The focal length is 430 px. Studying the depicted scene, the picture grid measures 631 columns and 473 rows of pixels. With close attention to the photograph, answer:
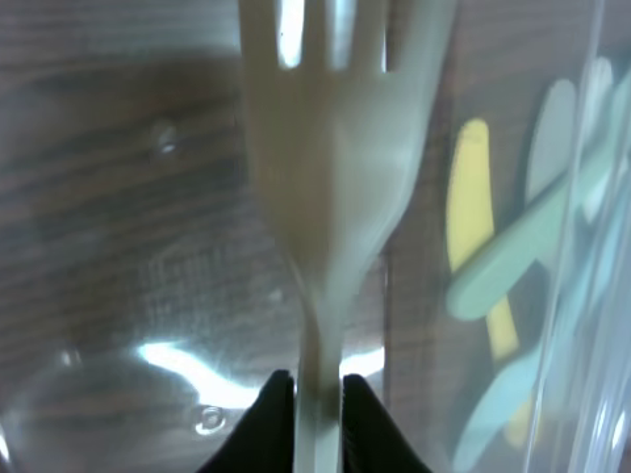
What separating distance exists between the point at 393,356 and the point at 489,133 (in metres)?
0.108

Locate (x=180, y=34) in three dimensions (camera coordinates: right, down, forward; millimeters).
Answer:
(-44, -66, 139)

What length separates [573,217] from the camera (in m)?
0.189

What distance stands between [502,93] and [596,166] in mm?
56

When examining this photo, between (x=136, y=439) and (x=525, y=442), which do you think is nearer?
(x=136, y=439)

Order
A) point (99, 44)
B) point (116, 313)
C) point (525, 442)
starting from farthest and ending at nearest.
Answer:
point (525, 442)
point (116, 313)
point (99, 44)

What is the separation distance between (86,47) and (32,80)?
0.78 inches

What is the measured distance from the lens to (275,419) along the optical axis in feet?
0.231

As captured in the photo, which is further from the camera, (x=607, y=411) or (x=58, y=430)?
(x=607, y=411)

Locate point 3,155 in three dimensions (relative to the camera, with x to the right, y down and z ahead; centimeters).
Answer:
(-10.2, -2.6, 13.9)

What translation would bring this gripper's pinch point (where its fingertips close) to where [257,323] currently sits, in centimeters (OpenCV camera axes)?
(-2.4, 0.3, 8.4)

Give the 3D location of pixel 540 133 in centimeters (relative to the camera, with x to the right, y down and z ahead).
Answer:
(9.3, -4.2, 17.4)

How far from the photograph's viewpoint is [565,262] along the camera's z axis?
197 millimetres

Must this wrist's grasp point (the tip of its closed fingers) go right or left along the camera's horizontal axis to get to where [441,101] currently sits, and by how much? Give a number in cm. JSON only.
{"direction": "right", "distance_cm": 4.9}

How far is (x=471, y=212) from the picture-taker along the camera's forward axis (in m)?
0.179

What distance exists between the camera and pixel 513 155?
179 mm

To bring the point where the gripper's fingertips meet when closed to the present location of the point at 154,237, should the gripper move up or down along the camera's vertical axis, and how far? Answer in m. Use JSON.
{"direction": "up", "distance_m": 0.034}

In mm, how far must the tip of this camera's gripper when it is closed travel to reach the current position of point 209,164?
92

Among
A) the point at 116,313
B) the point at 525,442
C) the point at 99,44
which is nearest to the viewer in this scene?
the point at 99,44

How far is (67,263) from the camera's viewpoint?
0.506ft

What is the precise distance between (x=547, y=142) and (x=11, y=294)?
216 millimetres

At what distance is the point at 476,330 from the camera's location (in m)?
0.203

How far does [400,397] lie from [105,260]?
148mm

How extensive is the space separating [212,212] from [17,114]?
6.9 cm

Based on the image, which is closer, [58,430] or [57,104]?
[57,104]

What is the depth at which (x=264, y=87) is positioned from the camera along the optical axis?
14.9 centimetres

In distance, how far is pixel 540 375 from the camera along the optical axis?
0.728ft
